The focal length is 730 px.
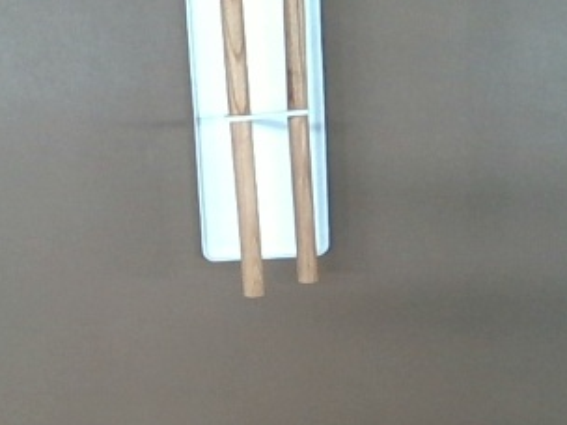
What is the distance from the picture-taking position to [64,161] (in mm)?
598

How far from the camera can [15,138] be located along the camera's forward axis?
0.593m

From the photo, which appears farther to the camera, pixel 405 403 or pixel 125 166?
pixel 405 403

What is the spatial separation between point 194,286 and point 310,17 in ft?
0.792

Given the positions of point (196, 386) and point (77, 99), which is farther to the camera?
point (196, 386)

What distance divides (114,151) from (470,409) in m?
0.384

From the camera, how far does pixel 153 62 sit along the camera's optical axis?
1.940 feet

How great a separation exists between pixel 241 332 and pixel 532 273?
0.253 metres

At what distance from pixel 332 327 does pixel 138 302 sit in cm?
17.0

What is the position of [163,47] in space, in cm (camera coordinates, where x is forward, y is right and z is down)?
(59.0, -10.0, -13.5)

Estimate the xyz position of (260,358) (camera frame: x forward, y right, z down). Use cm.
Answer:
(63.3, -2.2, 12.9)

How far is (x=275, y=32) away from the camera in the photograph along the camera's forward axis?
55.9 centimetres

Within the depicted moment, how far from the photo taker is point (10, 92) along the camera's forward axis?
0.587 metres

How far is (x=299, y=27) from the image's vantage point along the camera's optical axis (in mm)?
494

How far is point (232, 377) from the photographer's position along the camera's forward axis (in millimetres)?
634

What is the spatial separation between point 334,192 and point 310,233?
4.11 inches

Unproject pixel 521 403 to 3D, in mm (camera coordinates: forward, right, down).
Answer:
(652, 207, 169)

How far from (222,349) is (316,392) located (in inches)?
3.59

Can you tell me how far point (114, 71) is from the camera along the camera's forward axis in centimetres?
59.1

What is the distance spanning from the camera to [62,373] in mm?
625
